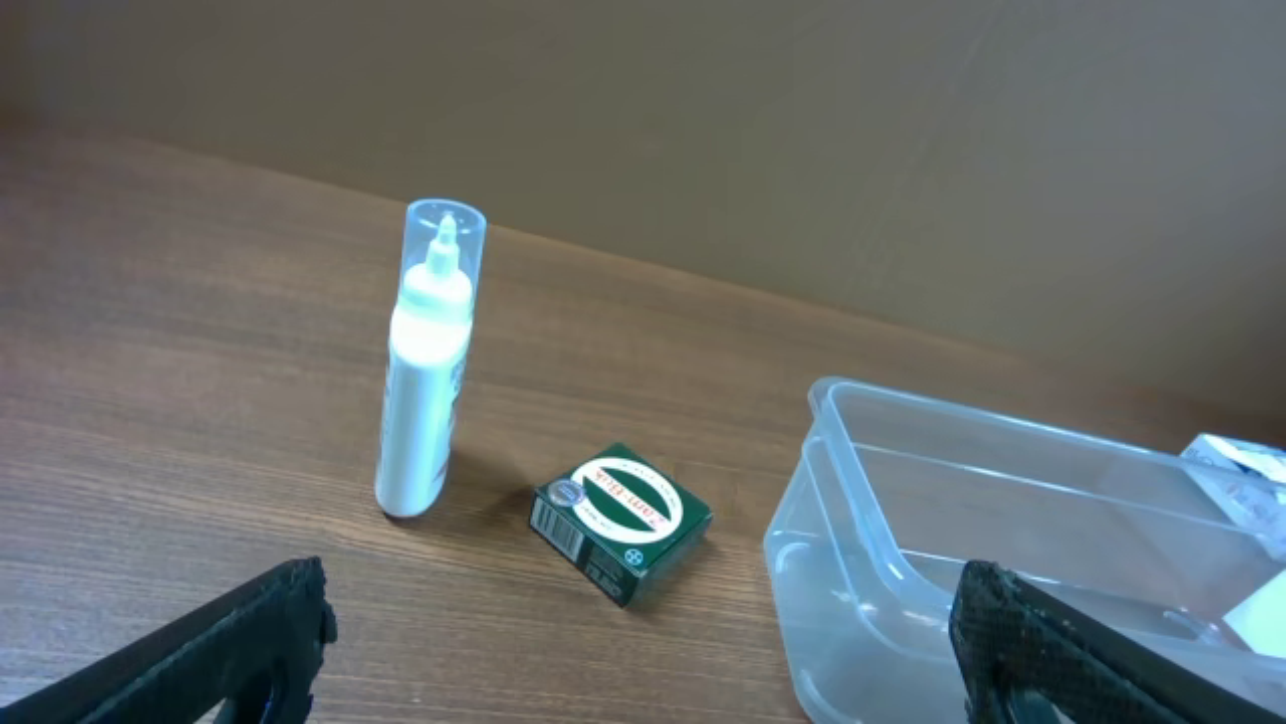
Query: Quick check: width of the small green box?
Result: About 66 mm
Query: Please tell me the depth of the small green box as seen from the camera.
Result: About 300 mm
